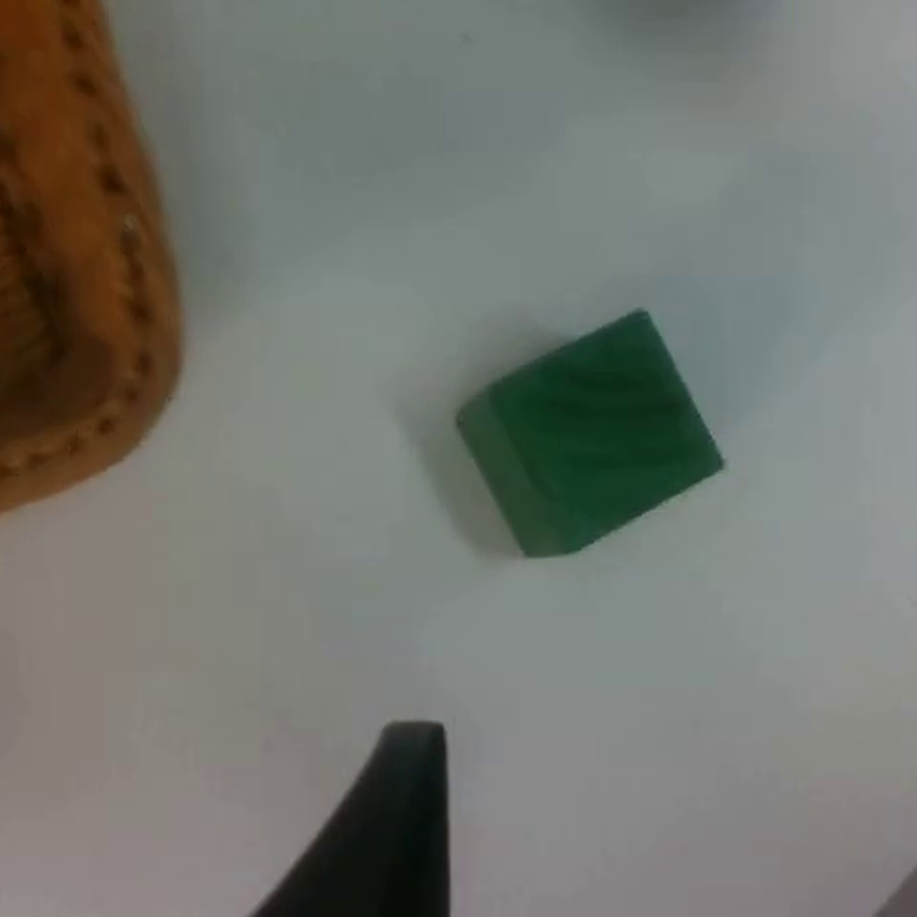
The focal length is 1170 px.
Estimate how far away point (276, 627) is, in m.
0.326
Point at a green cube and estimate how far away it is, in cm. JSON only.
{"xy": [585, 438], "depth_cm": 29.9}
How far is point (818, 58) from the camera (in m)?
0.383
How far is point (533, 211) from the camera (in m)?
0.357
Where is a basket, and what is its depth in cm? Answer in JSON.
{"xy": [21, 319], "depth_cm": 31.3}
